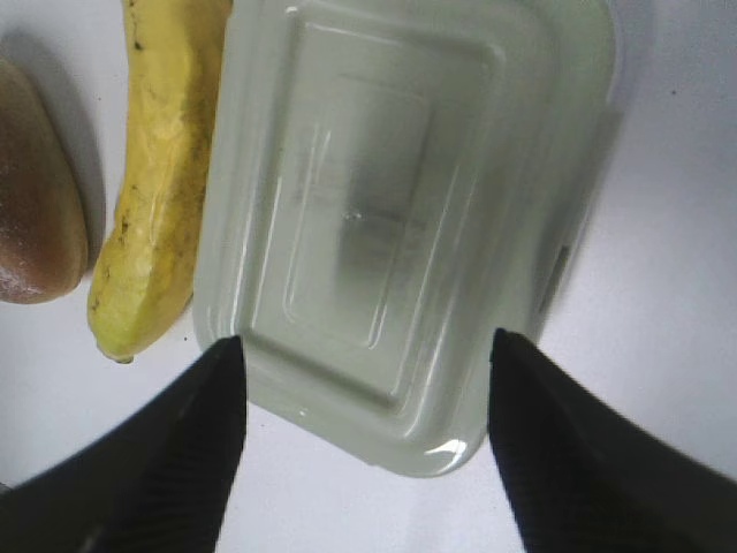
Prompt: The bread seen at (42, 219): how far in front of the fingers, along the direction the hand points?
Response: Close to 13.3 cm.

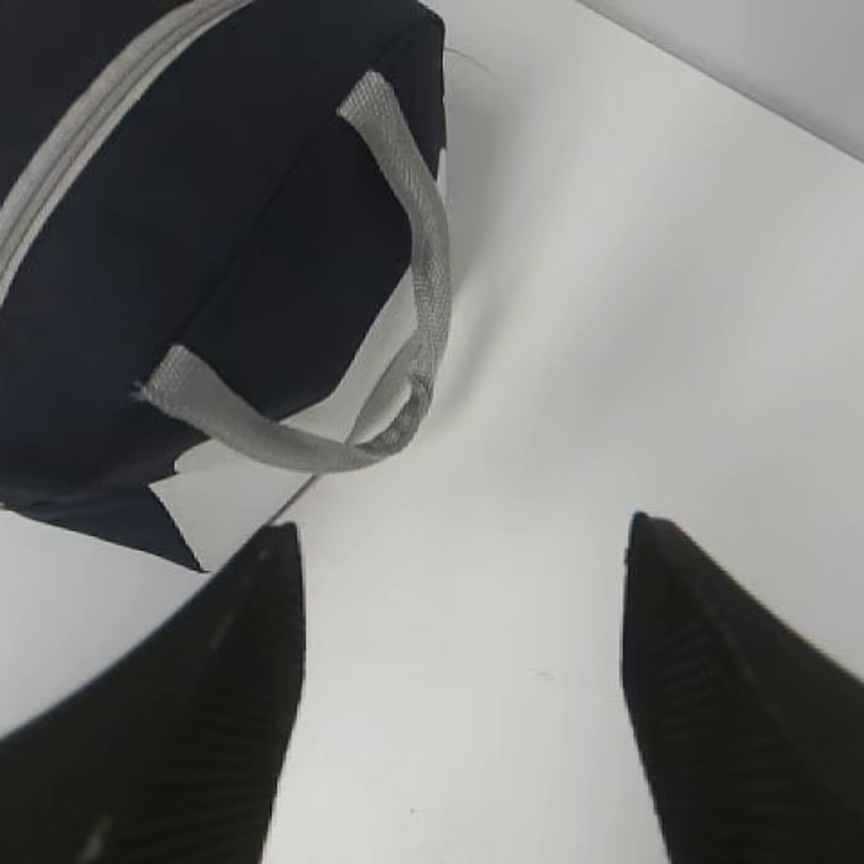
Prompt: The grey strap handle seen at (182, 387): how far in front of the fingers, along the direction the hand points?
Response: Close to 14.5 cm.

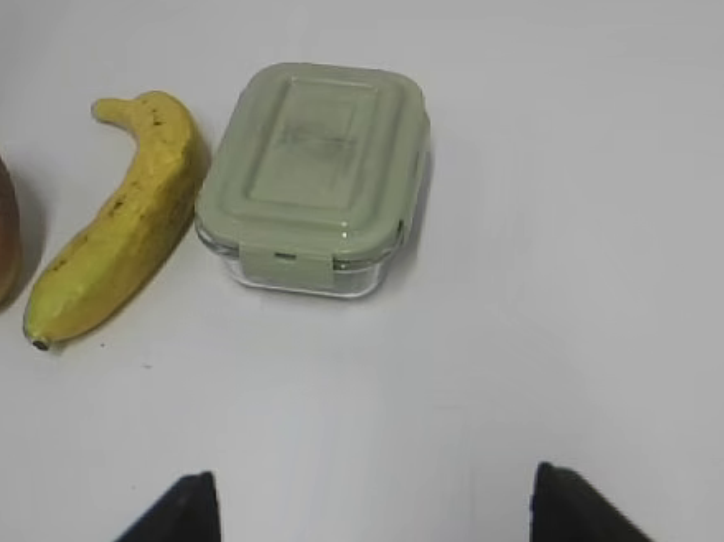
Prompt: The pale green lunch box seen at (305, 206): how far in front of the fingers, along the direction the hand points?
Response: Close to 28.9 cm.

